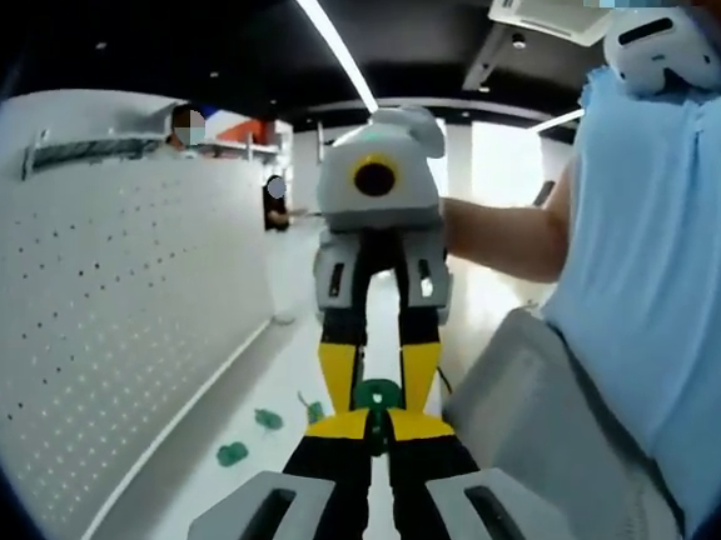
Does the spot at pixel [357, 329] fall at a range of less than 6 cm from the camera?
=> no
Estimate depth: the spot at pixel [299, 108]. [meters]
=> That's 4.039 m.
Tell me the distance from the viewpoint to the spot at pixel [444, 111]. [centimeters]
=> 450.8 cm from the camera.
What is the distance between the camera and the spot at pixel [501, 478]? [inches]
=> Roughly 1.7 in.
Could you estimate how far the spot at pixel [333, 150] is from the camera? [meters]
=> It's roughly 0.141 m from the lens.
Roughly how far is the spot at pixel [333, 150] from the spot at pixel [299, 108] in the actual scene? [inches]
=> Around 194.6 in.
